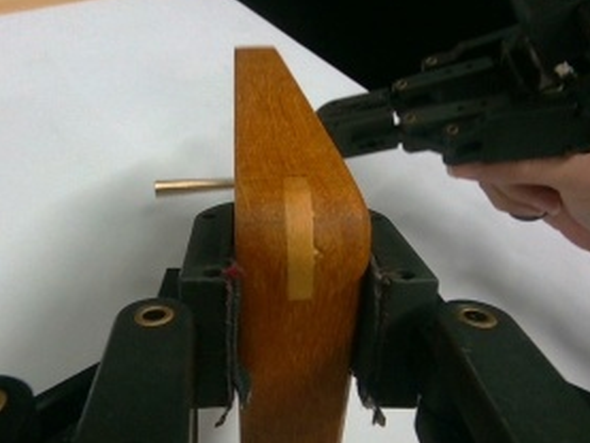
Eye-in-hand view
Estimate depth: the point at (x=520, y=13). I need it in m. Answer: 0.201 m, roughly.
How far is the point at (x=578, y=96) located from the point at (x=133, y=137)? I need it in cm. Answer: Somewhere around 24.7 cm.
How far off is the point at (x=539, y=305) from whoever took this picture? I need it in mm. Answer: Around 351 mm.
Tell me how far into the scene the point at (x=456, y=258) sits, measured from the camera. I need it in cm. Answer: 35.1 cm.
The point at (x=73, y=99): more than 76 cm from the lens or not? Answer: No
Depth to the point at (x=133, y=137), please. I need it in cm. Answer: It's 30.4 cm away.
